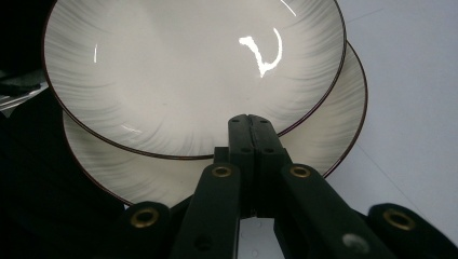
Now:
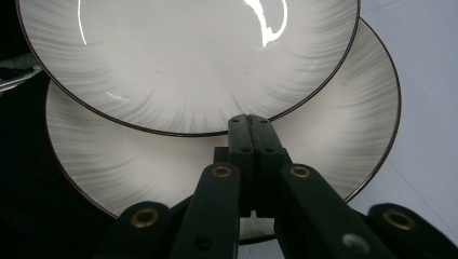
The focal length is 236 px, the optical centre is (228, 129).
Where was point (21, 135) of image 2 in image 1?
[34, 143]
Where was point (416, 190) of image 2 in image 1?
[390, 177]
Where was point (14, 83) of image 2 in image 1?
[22, 99]
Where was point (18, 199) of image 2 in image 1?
[33, 200]
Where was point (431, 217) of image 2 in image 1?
[403, 200]
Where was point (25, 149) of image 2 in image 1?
[38, 155]
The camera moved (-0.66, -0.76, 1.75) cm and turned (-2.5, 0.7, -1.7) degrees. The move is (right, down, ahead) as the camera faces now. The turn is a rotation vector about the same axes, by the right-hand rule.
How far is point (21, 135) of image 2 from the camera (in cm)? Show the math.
Same point in image 1: (34, 143)
Lens distortion: small
With the camera's turn undone = (34, 143) rotated by (2.5, -0.7, 1.7) degrees = (29, 127)
Disparity in x = 29 - 21 = 8 px, too small to triangulate
Depth: about 21.9 cm
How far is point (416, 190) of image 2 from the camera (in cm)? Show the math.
Same point in image 1: (390, 177)
Lens distortion: small
With the camera's turn undone = (390, 177) rotated by (2.5, -0.7, 1.7) degrees = (383, 171)
Disparity in x = 383 - 416 = -33 px
Pixels from centre = 383 - 228 = 155 px
Depth = (focal length * move right - pixels from centre * move ahead) / disparity = (236 * (-0.66) - 155 * 1.75) / (-33) = (-155.76 - 271.25) / (-33) = -427.01 / (-33) = 12.9 cm
